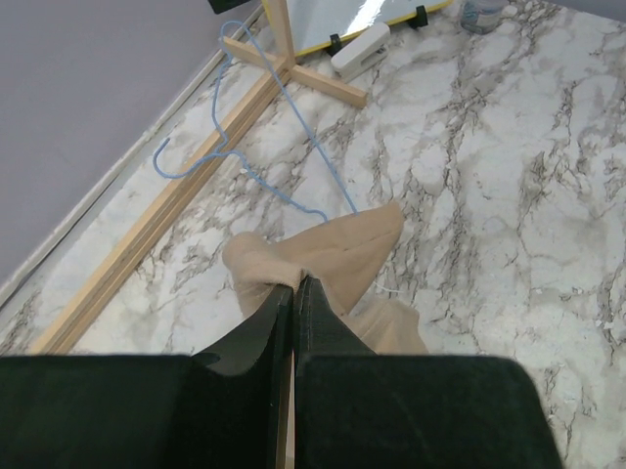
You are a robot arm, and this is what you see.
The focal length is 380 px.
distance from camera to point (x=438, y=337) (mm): 433
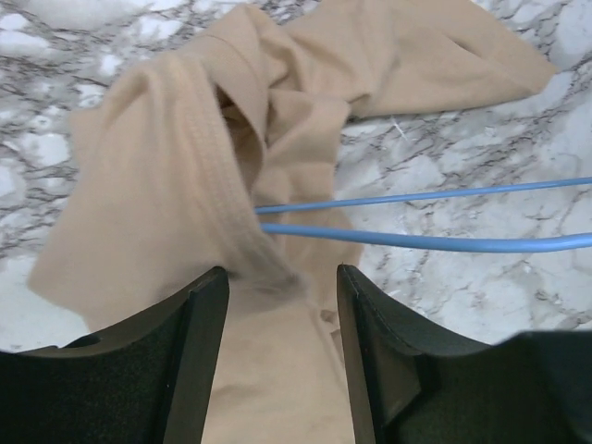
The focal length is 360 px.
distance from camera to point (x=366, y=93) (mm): 218
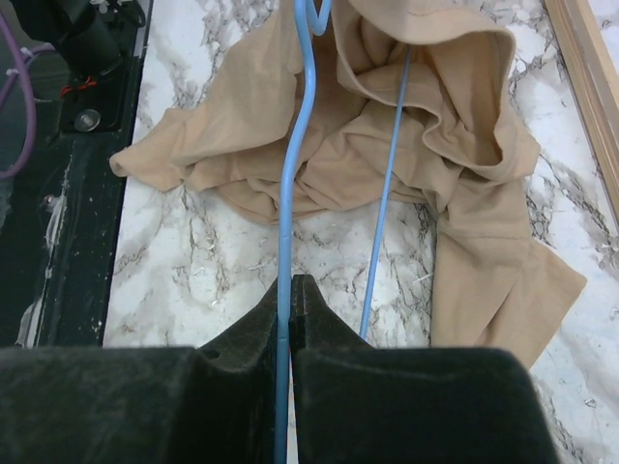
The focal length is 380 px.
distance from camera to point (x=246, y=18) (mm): 479
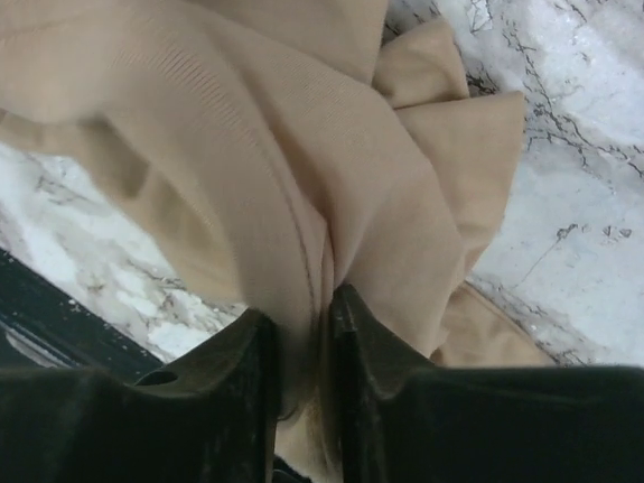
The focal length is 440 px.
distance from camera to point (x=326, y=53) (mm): 142
